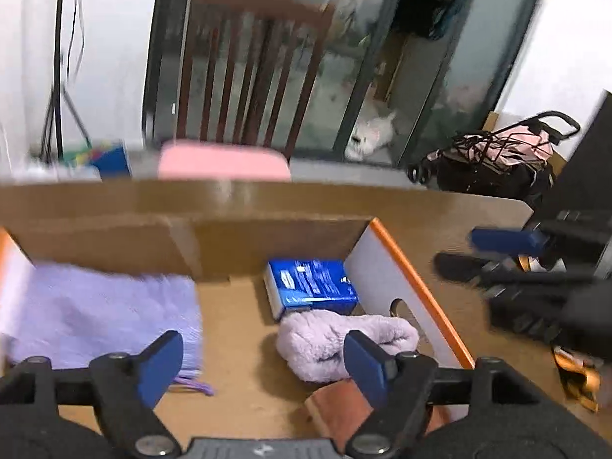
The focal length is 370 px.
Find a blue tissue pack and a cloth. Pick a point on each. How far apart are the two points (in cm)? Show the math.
Blue tissue pack: pixel (297, 286), depth ≈ 31.8 cm
Cloth: pixel (80, 315), depth ≈ 23.2 cm
Gap in the image plane ≈ 15.7 cm
Depth gap = 31.8 - 23.2 = 8.6 cm
Total distance = sqrt(gap in the image plane^2 + depth gap^2) = sqrt(15.7^2 + 8.6^2) = 17.9 cm
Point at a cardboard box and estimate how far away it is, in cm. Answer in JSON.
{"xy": [259, 397], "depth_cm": 26.1}
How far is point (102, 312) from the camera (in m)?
0.241
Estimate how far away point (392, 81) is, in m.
2.803
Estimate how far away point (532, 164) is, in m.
1.579
